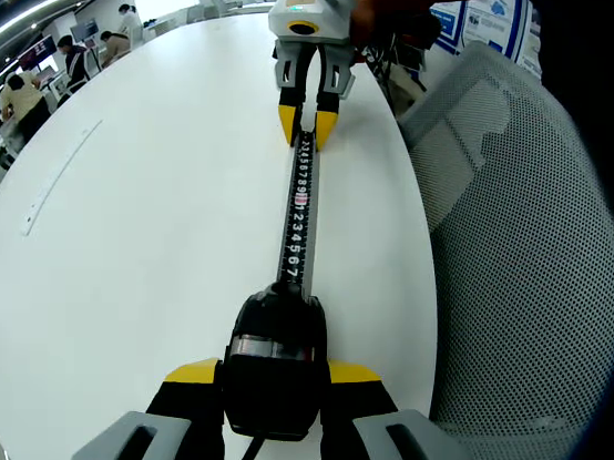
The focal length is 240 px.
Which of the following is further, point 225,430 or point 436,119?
point 436,119

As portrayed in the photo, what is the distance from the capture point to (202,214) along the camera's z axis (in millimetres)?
216

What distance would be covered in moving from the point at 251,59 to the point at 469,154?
1.636ft

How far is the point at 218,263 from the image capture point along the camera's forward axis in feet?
0.628

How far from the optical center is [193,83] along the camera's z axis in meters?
0.383

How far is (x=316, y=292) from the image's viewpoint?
0.599 feet

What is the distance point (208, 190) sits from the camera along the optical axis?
231mm

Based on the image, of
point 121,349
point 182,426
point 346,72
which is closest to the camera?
point 182,426

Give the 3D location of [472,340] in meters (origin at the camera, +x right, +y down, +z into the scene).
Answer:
(0.156, 0.097, 0.158)

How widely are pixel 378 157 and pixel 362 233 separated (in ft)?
0.352

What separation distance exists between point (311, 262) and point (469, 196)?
7.73 inches

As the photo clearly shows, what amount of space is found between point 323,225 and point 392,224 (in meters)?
0.068

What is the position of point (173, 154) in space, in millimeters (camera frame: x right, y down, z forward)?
(-174, -104, 263)

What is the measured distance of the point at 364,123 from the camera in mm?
294

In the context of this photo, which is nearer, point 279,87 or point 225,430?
point 225,430

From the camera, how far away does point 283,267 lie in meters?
0.184

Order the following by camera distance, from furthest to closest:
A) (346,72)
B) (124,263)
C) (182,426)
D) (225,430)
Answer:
(346,72)
(124,263)
(225,430)
(182,426)

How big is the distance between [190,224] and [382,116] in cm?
29.7

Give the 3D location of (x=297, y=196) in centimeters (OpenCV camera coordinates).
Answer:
(-0.9, -3.1, 21.9)

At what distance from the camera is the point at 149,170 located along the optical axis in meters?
0.251

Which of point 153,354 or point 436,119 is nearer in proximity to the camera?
point 153,354

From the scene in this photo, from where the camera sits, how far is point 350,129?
286 mm

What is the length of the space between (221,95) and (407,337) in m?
0.429
